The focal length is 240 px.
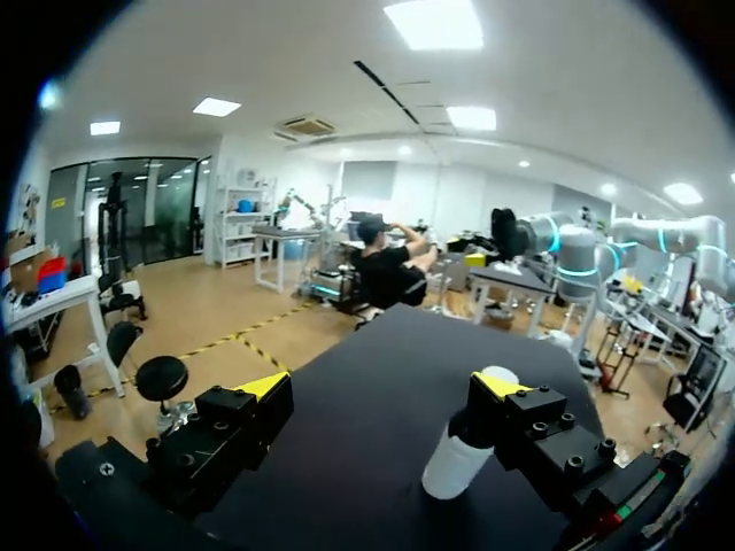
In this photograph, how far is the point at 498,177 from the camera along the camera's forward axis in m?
3.98

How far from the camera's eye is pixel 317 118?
3.13 m

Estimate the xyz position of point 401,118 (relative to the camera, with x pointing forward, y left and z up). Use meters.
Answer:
(2.935, -0.374, 2.380)

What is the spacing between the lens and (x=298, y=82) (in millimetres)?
1915

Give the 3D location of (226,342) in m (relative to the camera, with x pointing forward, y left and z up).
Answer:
(1.720, 1.241, -0.499)

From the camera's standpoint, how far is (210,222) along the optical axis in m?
3.81

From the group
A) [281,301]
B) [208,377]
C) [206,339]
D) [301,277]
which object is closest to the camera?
[208,377]

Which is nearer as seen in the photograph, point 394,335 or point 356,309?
point 394,335

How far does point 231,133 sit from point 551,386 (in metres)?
5.38

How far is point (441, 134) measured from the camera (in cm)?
322.6

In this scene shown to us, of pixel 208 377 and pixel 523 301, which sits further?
pixel 523 301

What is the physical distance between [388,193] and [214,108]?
4.06 metres

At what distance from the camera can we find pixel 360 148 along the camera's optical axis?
4453mm

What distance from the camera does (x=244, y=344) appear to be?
1769 millimetres

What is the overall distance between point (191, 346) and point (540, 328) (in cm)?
429.1

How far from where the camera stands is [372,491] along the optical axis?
0.23 meters

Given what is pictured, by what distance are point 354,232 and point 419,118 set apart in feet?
6.42

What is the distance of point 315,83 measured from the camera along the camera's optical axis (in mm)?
1974

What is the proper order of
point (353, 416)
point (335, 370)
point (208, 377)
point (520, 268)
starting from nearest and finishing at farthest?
1. point (353, 416)
2. point (335, 370)
3. point (208, 377)
4. point (520, 268)

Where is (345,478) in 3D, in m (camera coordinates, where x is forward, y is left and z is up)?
(0.249, 0.041, -0.263)

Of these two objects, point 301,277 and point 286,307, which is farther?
point 301,277

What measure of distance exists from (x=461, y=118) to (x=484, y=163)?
1790mm

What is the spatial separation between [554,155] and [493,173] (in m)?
1.60
